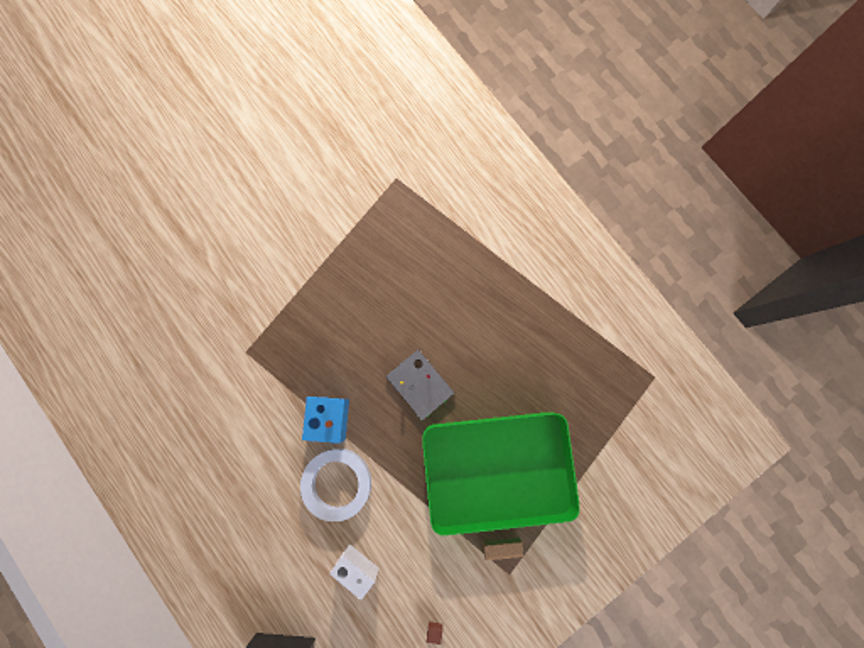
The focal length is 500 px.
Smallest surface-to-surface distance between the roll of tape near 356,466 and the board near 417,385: 4.6 inches
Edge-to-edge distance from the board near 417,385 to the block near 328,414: 2.9 inches
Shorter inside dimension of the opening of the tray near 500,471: 6.4 inches
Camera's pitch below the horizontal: 81°
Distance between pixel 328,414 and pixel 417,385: 6.1 inches
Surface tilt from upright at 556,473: 89°
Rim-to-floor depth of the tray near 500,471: 1.8 inches
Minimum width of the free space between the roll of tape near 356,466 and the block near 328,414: 0.5 inches
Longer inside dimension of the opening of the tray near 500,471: 9.1 inches
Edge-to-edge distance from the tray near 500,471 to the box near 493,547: 1.1 inches
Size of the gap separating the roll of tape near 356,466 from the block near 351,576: 1.7 inches
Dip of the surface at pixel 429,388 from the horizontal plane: 0°
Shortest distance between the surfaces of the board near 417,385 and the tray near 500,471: 0.5 inches
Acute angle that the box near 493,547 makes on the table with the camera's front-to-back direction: 85°
